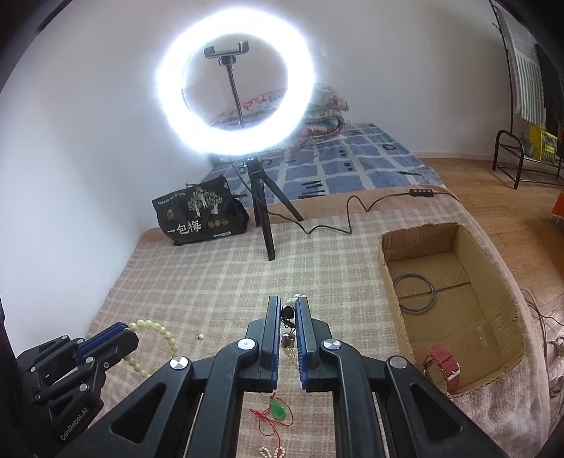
What's the range from the camera to point (373, 233), in centimetres? Leave out the unit.
42.0
What's the range from the camera to point (441, 102), in centimetres? Leave out the unit.
104.6
What's the range from the camera to point (260, 423), in centimetres? Leave out the unit.
20.5
